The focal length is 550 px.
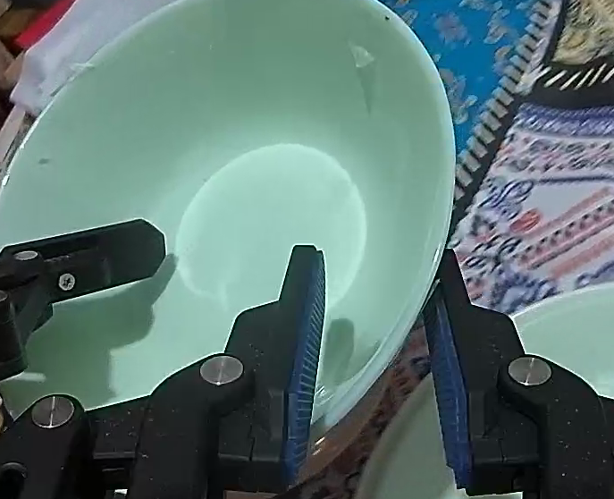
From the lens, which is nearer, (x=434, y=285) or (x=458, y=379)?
(x=458, y=379)

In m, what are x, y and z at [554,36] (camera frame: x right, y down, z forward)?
(0.158, -0.132, 0.308)

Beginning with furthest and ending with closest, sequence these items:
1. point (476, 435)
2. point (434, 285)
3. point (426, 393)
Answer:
point (426, 393) > point (434, 285) > point (476, 435)

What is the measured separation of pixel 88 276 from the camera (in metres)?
0.15

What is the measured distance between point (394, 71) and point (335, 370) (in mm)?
77

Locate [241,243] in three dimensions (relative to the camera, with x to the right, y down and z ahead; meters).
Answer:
(-0.021, -0.002, 0.175)

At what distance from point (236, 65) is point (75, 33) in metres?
0.69

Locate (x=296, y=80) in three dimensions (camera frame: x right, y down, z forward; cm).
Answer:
(-0.4, -5.2, 16.6)

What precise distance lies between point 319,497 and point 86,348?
0.402 feet

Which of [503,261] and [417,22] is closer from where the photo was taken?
[503,261]

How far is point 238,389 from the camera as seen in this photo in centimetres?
8.1

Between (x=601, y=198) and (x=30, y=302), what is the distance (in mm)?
229

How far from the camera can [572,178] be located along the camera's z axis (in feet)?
0.81

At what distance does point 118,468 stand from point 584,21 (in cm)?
34.9

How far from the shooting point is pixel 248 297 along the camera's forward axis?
0.551 ft

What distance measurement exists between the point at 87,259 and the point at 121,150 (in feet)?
0.15

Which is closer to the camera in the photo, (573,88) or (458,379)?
(458,379)

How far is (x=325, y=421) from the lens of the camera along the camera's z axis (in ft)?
0.33

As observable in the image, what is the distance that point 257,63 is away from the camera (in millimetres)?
169

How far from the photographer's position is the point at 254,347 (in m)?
0.09

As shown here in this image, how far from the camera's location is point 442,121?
0.367 ft

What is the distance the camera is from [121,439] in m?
0.08

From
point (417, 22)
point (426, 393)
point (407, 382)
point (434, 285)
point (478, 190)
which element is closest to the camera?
point (434, 285)
